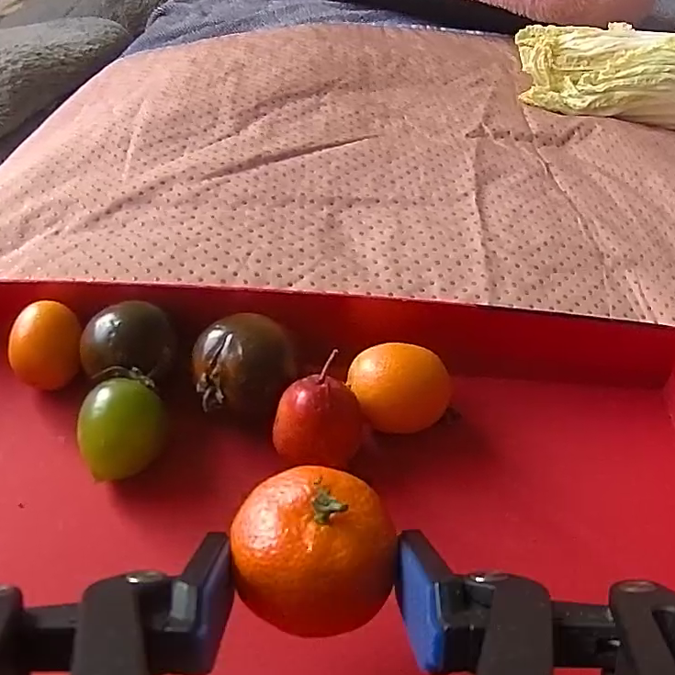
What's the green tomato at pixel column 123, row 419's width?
3.0 cm
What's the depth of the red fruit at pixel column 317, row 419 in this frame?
21.6 cm
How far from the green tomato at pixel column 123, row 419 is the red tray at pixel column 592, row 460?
16.9 cm
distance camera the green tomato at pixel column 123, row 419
21.4 cm
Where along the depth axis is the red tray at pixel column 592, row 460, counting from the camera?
24.0 cm
